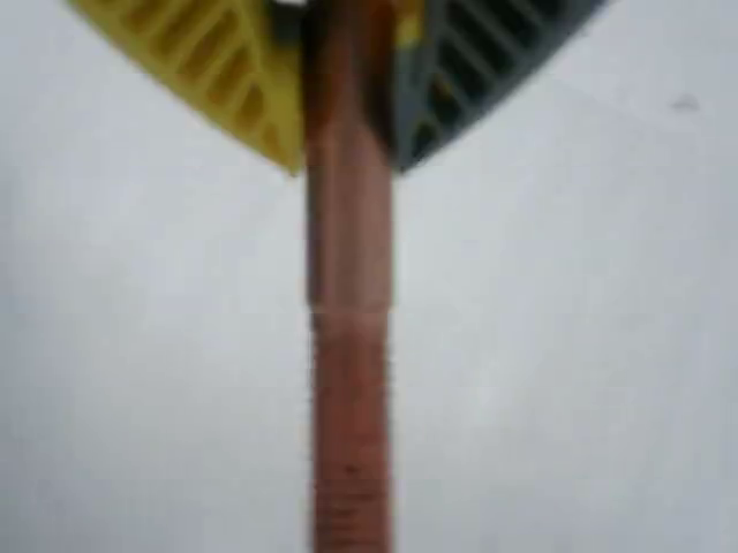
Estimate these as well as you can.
Looking at this photo, would you say the spot at pixel (216,78) is nearer to the camera than the spot at pixel (223,225)? yes
I need to know which of the spot at pixel (323,39) and the spot at pixel (202,274) is farther from the camera. Tell me briefly. The spot at pixel (202,274), I'd say.
Figure out whether the spot at pixel (722,482) or the spot at pixel (688,188) is nearer the camera. Answer in a sentence. Pretty sure it's the spot at pixel (688,188).
distance the spot at pixel (323,39) and the spot at pixel (202,274)
Round it. Tell me briefly. ~0.17 m
distance from camera to the spot at pixel (254,385)? Round it. Tell me briefly. About 0.26 m.
